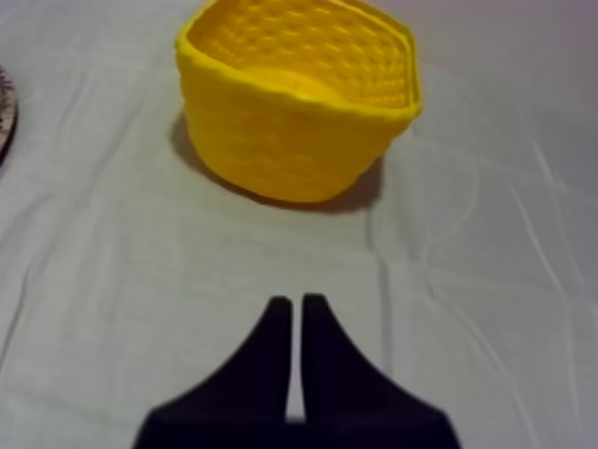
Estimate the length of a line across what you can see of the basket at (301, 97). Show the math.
True size ≈ 16.7 cm
Edges: (184, 102), (421, 102)
Size in pixels = 421 − 184 = 237 px
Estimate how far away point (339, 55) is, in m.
0.462
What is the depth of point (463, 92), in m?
0.590
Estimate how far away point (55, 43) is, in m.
0.418
